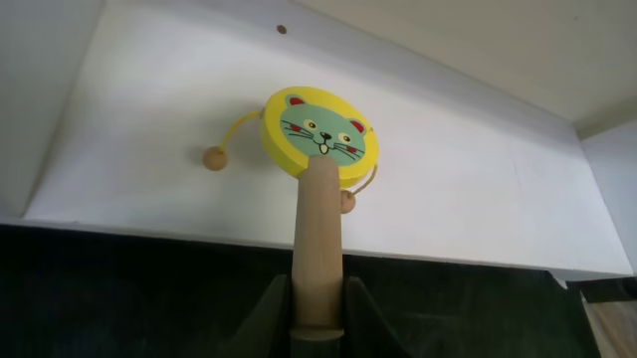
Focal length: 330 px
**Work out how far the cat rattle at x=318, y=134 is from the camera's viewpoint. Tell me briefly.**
About 14.3cm.

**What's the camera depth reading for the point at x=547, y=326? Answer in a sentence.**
That's 38.9cm.

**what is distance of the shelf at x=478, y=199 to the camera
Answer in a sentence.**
Its depth is about 29.3cm.

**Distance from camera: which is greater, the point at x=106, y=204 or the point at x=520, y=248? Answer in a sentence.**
The point at x=520, y=248, it's more distant.

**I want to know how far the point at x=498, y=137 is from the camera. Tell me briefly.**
Estimated at 34.5cm.

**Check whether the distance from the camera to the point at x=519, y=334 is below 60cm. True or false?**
True.

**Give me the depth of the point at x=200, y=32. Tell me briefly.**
22.0cm or so.

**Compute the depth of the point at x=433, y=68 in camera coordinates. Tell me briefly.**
Maybe 33.3cm.

